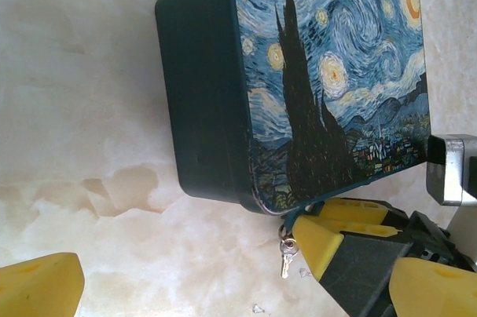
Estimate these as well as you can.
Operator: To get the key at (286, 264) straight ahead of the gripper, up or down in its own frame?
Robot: Down
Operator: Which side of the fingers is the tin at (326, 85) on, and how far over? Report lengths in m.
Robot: Right by 0.04 m
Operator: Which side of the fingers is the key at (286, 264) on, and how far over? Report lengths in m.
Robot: Right by 0.04 m
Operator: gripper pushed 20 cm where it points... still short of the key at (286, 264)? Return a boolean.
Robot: False
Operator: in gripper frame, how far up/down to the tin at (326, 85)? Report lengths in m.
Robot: Up by 0.04 m
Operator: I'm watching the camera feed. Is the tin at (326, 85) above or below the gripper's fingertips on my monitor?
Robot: Above
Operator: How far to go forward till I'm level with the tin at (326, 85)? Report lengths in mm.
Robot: 85 mm
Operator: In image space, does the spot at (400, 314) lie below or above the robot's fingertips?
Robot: Below
